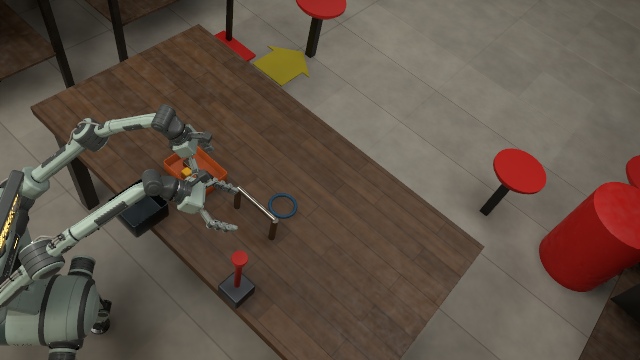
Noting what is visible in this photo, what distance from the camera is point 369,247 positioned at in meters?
2.049

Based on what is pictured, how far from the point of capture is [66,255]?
2.598 metres

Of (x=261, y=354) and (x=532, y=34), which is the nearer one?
(x=261, y=354)

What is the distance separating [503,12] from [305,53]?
2.129 metres

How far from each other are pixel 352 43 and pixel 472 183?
151.7cm

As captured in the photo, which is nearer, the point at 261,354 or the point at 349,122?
the point at 261,354

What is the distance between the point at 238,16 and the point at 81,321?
284.1cm

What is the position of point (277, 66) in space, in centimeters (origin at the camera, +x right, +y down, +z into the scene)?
(-31.8, -84.9, 368.6)

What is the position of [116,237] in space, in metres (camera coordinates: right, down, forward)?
(-1.117, 0.316, 2.704)

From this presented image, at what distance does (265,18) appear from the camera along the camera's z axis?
3999mm

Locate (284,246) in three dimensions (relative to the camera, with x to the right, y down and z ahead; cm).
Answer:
(-14.3, 26.8, 198.2)

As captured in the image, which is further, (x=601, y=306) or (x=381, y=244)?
(x=601, y=306)

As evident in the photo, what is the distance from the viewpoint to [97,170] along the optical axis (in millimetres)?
2029

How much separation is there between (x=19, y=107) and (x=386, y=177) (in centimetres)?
237.0

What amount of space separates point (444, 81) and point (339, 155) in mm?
1995

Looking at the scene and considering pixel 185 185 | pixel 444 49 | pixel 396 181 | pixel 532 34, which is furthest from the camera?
pixel 532 34

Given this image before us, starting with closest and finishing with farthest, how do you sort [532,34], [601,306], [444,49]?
1. [601,306]
2. [444,49]
3. [532,34]

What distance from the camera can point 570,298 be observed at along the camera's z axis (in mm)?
2998

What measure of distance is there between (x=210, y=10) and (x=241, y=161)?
2.227m

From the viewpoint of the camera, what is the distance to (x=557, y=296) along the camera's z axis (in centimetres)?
298.9

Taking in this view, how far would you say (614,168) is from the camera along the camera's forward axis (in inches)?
146.50

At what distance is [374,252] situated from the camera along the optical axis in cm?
204.0

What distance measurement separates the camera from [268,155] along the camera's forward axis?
2.229 metres
